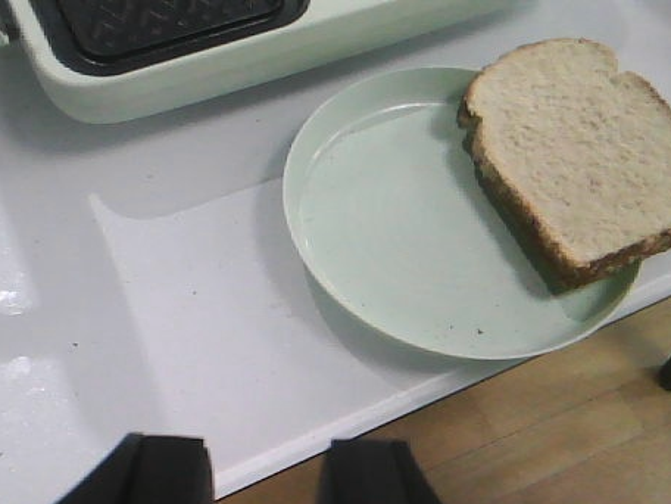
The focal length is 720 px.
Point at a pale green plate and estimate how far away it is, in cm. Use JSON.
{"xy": [396, 229], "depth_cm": 37.6}
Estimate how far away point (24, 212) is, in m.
0.377
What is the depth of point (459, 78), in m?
0.414
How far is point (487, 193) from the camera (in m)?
0.391
